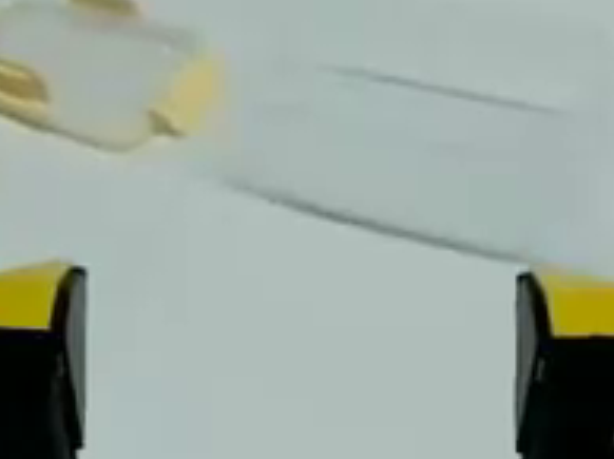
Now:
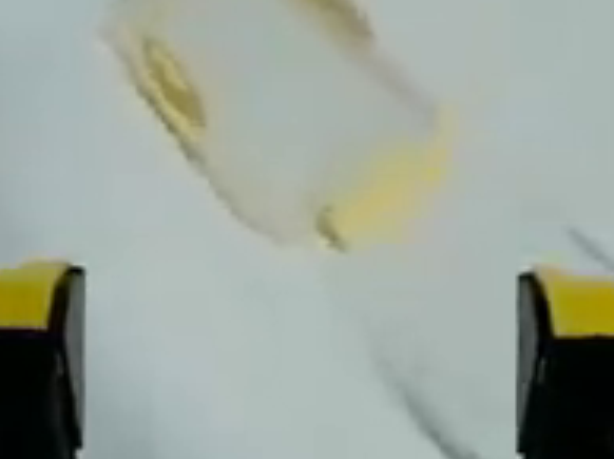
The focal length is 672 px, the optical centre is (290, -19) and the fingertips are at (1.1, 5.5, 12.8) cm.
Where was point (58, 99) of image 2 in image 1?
out of view
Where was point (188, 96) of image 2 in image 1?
[29, 82]
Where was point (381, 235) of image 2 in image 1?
[207, 120]
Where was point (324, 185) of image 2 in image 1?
[149, 104]
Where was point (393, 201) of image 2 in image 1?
[202, 97]
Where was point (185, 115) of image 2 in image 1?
[30, 99]
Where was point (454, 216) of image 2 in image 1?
[249, 91]
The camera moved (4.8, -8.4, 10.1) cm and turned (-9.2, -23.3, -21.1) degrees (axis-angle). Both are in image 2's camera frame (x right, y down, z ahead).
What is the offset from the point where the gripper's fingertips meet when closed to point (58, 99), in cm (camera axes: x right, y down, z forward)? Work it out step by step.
Same point in image 1: out of view, so can't triangulate
Estimated depth ≈ 32.0 cm
Right of the camera ≈ -11.7 cm
Down from the camera ≈ 5.9 cm
Offset = (right, down, depth) − fingertips = (-11.7, 5.9, 32.0) − (1.1, 5.5, 12.8) = (-12.8, 0.4, 19.2) cm
Would closing now pinch that exact spot? no
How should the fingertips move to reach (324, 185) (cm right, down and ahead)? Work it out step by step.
Same point in image 1: (149, 104)
Lens distortion: small
With the camera's turn undone = (149, 104) rotated by (9.2, 23.3, 21.1) degrees = (406, -13)
Disparity in y = -13 − 185 = -198 px
Pixels from centre = -13 − (-19) = 6 px
Depth = (focal length × move down − pixels from centre × move ahead) / disparity = (672 × (-8.4) − 6 × 10.1) / (-198) = (-5644.8 − 60.6) / (-198) = -5705.4 / (-198) = 28.8 cm
Right of the camera ≈ 1.5 cm
Down from the camera ≈ 9.0 cm
Offset = (right, down, depth) − fingertips = (1.5, 9.0, 28.8) − (1.1, 5.5, 12.8) = (0.4, 3.5, 16.0) cm
Would closing now pinch that exact spot? no
